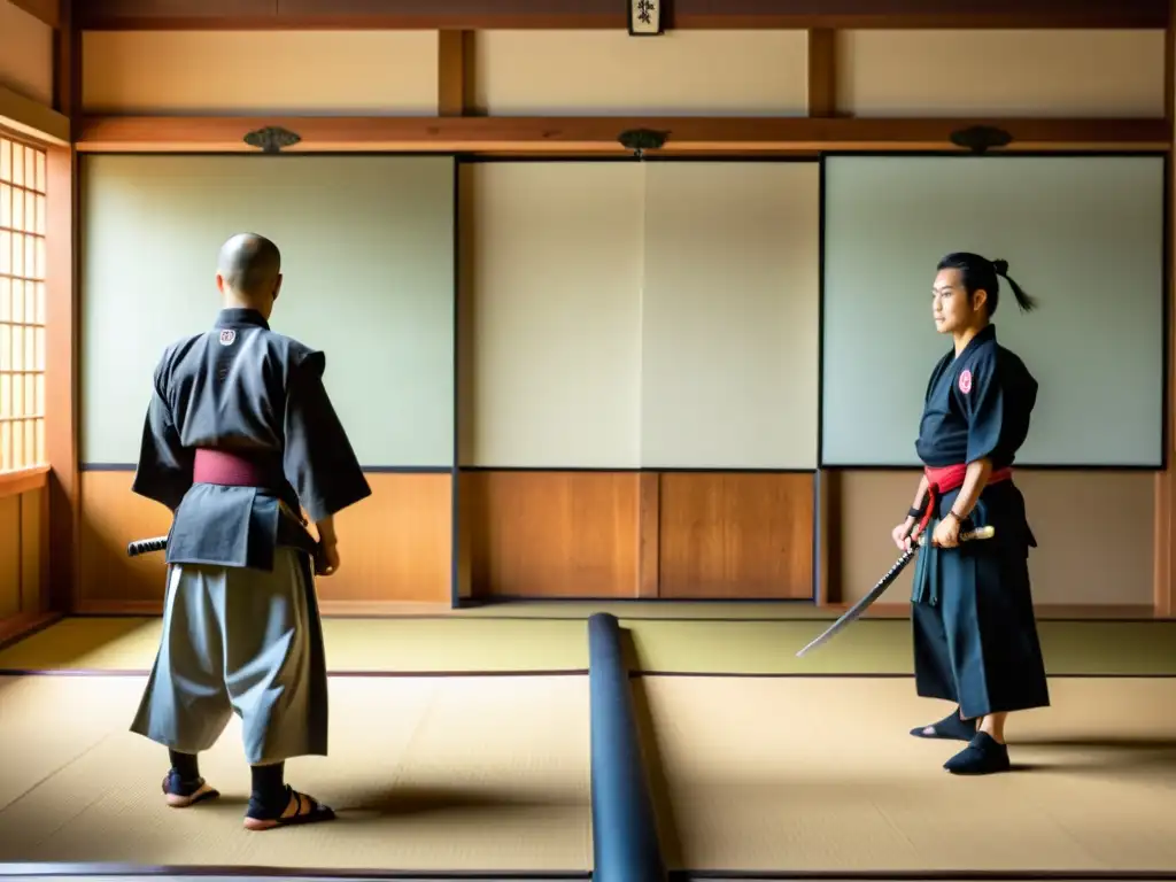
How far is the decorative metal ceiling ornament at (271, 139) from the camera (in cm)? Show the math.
Edge pixels: (243, 139), (301, 139)
Physical size: about 24.4 cm
Apparent size = 301 - 243 = 58 px
Focal length: about 1220 px
Depth = focal length * physical size / apparent size = 1220 * 24.4 / 58 = 513.2 cm
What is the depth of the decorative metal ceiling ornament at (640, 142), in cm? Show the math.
Edge pixels: (617, 138), (668, 138)
Physical size: about 21.3 cm
Apparent size = 668 - 617 = 51 px
Depth = focal length * physical size / apparent size = 1220 * 21.3 / 51 = 509.5 cm
